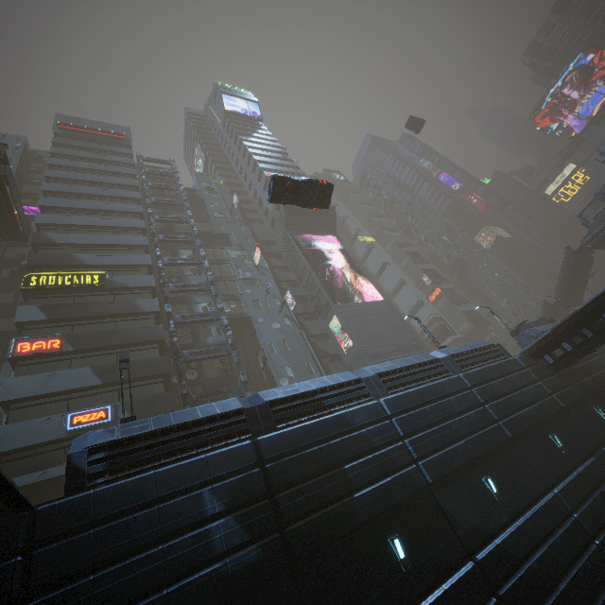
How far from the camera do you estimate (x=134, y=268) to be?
27.9m

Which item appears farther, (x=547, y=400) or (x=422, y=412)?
(x=547, y=400)

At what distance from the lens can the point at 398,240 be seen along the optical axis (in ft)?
227

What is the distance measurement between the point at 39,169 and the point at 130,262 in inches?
940

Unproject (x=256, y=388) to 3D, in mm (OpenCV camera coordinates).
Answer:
(-4741, 8944, 31281)

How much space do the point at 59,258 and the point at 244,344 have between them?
18.7 meters

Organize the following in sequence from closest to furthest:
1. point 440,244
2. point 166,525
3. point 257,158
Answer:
point 166,525 < point 257,158 < point 440,244

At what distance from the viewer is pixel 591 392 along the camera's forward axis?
64.6 ft

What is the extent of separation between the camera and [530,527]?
11.7 m

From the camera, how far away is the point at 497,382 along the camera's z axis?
679 inches

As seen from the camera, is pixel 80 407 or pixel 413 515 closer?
pixel 413 515

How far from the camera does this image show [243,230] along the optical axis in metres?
43.5

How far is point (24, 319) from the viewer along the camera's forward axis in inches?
824

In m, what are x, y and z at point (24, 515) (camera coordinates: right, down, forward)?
(-6.95, 5.32, 7.55)

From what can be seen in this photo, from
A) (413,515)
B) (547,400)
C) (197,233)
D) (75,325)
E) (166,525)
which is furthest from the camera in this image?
(197,233)

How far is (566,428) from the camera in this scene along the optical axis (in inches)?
656

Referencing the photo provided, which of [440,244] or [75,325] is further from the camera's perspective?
[440,244]

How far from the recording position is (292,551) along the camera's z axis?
8.78 metres

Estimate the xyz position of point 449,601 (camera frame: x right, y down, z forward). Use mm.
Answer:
(4434, 9025, 9125)

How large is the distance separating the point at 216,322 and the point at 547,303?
138 feet

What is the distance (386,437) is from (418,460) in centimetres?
161

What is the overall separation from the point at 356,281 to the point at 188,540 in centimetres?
4157

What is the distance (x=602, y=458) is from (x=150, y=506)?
21099mm
